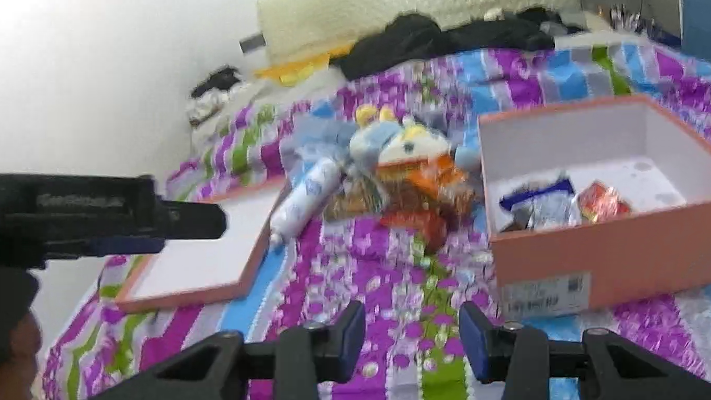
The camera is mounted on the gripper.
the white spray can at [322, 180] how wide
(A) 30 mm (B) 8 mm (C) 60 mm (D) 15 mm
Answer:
C
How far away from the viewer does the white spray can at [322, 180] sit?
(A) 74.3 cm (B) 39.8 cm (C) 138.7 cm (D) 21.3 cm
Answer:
A
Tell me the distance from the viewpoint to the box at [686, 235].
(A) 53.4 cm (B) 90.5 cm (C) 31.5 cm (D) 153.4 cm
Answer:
C
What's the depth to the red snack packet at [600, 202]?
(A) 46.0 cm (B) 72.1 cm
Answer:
A
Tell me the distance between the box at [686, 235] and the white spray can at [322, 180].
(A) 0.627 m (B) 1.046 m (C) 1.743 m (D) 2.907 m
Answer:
A
